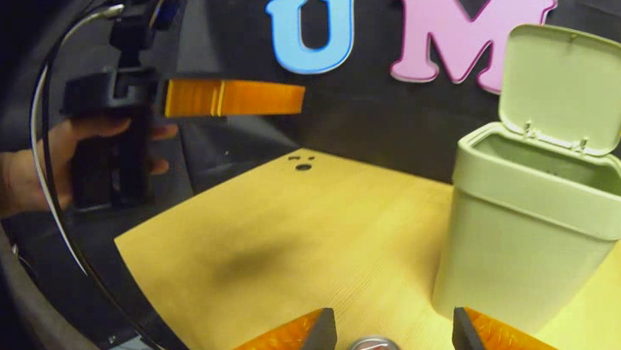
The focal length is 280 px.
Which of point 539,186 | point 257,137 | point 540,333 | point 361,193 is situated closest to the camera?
point 539,186

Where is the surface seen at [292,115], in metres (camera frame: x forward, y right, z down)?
(0.908, -0.067, -0.225)

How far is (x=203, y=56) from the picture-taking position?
2.363 ft

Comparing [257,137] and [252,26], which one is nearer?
[252,26]

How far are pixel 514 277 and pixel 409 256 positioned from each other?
0.804 ft

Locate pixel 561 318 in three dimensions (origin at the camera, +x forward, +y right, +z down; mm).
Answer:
(233, 372, 259)

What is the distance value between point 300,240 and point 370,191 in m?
0.266

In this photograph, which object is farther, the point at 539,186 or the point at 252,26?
the point at 252,26

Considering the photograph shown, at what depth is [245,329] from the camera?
339 mm

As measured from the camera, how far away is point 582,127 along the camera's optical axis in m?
0.236

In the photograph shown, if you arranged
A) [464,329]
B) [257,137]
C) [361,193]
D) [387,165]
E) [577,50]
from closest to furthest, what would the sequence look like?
[464,329] → [577,50] → [361,193] → [387,165] → [257,137]

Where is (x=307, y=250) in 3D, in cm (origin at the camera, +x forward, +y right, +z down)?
(50.5, -1.0, 15.9)

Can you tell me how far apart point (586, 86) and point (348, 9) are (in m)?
0.551

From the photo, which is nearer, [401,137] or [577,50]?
[577,50]

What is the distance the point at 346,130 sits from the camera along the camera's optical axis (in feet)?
2.659

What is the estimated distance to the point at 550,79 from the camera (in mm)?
253

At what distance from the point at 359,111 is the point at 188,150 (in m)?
0.595

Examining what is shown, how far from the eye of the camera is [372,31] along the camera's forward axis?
571 mm

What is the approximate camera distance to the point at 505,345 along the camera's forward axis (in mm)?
71

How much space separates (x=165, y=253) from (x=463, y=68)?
0.782m

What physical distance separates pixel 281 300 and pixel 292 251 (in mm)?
130

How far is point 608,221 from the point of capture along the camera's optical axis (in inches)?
4.72

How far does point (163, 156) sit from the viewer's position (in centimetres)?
93.1
